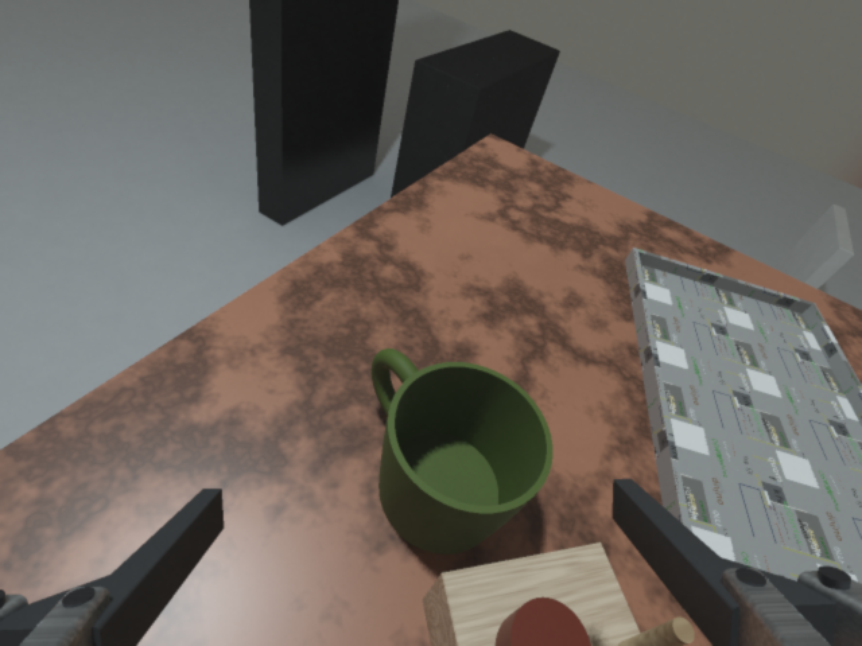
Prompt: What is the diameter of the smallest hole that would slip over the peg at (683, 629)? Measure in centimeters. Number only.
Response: 0.7

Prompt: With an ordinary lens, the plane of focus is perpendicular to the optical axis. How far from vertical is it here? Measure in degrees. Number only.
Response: 45

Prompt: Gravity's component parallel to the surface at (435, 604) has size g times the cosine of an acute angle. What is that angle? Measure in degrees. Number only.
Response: 0

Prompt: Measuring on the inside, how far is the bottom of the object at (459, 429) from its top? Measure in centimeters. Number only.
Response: 5.4

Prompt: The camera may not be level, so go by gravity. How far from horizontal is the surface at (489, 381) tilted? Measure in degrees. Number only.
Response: 87

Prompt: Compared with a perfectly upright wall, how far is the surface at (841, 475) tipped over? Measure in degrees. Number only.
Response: 90

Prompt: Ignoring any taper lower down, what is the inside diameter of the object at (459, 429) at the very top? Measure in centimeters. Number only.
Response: 6.7

